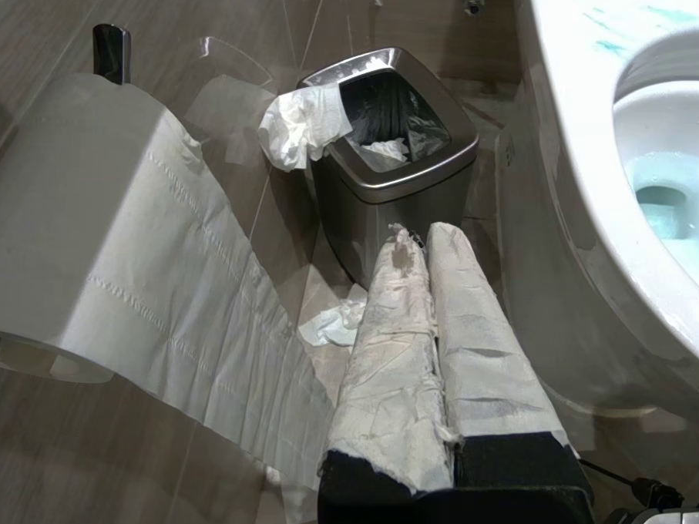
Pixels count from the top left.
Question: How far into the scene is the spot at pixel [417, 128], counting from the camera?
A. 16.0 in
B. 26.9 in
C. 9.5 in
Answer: B.

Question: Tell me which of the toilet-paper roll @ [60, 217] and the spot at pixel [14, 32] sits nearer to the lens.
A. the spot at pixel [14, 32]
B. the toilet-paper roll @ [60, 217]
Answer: B.

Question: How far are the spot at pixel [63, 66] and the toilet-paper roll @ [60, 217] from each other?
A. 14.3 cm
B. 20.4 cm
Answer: A.

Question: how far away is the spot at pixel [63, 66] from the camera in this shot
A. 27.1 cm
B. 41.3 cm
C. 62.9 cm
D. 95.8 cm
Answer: A.

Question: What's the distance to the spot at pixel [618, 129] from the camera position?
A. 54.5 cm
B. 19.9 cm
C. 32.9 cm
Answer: A.

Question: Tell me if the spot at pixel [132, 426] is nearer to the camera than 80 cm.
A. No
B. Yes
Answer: B.

